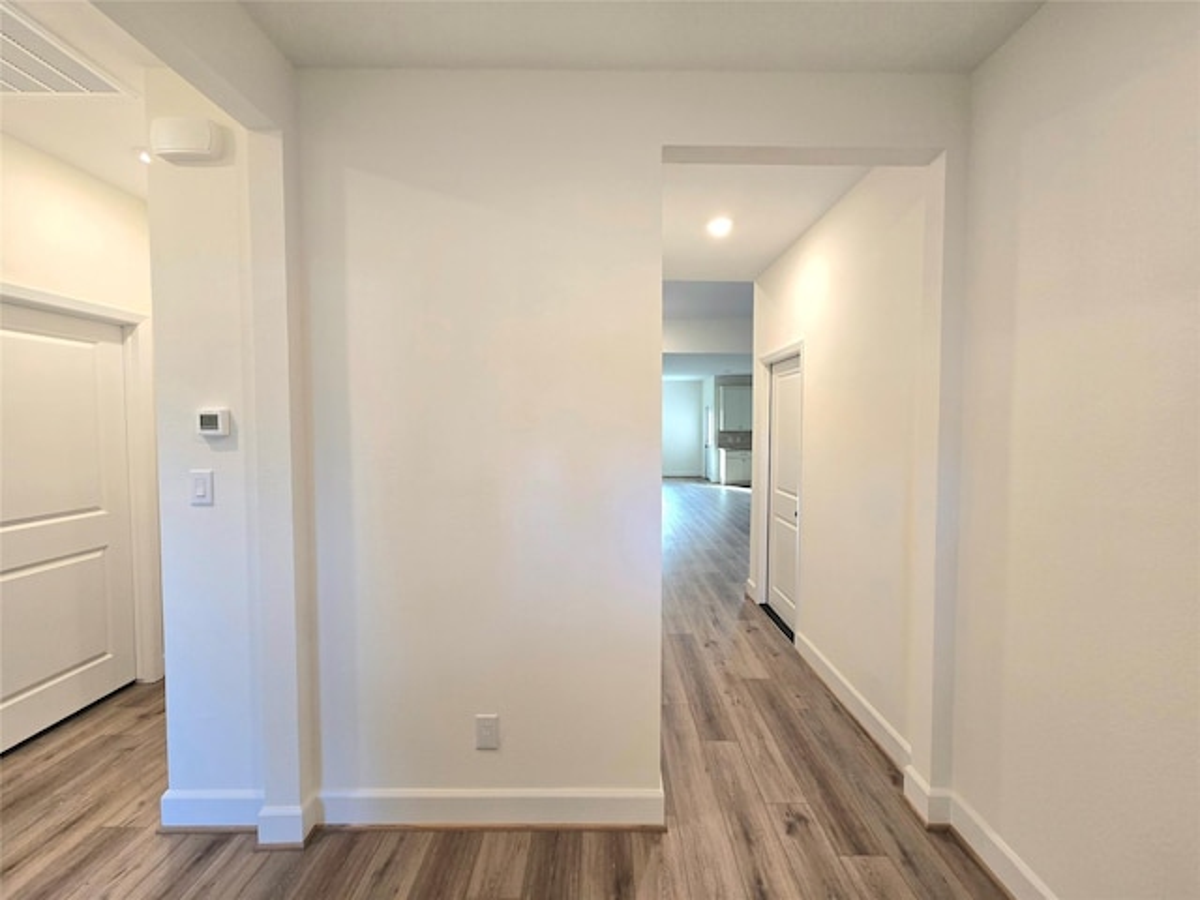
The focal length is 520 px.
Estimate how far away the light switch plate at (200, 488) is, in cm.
179.1
